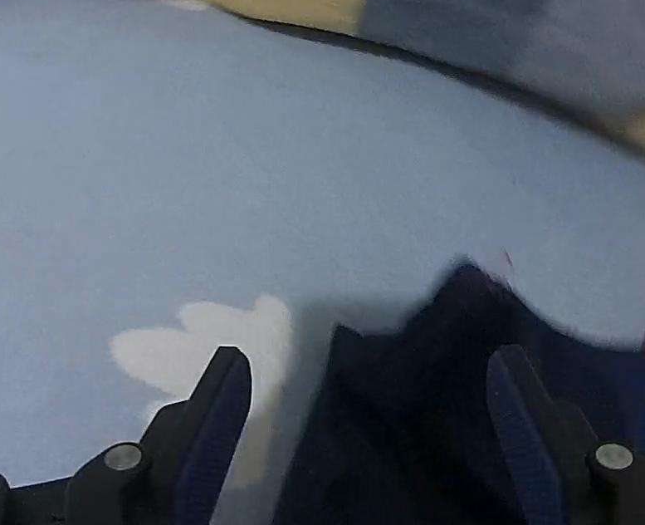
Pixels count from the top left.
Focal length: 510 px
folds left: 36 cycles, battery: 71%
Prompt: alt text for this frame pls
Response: Two black gripper fingers over dark navy fabric on a light blue surface with a white flower-like print.

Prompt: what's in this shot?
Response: A wrist-camera view of a light blue cloth-like surface with a pale flower-shaped patch, a crumpled dark fabric between and behind the gripper fingers, and a multicolored edge of material at the top.

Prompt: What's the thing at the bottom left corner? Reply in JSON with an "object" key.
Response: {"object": "black gripper finger"}

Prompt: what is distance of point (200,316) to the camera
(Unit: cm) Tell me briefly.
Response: 15.6 centimetres.

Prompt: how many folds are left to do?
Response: There are 36 cycles left.

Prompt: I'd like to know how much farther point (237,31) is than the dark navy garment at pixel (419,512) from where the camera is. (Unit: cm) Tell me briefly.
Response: 11.1 centimetres behind.

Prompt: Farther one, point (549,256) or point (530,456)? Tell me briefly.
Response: Point (549,256), I'd say.

